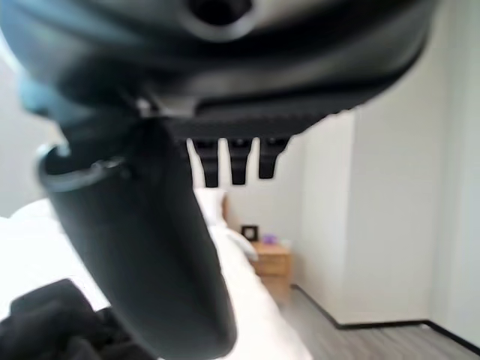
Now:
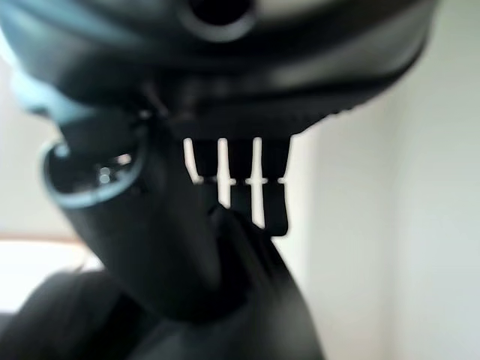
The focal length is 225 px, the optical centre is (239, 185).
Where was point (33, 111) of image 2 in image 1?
on the gripper
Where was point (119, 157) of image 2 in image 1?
moved
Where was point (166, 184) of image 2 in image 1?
on the gripper
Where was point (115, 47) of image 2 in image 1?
on the gripper
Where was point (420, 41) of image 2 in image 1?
on the gripper
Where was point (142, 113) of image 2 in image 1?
on the gripper
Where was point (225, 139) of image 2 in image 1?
on the gripper
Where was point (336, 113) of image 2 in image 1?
on the gripper
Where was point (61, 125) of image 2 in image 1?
on the gripper
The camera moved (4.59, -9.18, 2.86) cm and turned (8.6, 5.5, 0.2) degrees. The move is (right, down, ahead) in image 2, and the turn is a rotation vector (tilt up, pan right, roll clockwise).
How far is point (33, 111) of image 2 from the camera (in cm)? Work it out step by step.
In image 1: it moves with the camera, so can't triangulate
Depth by eye ≈ 5.7 cm
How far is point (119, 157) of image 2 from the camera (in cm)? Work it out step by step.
In image 1: it moved, so can't triangulate
Depth by eye ≈ 5.9 cm
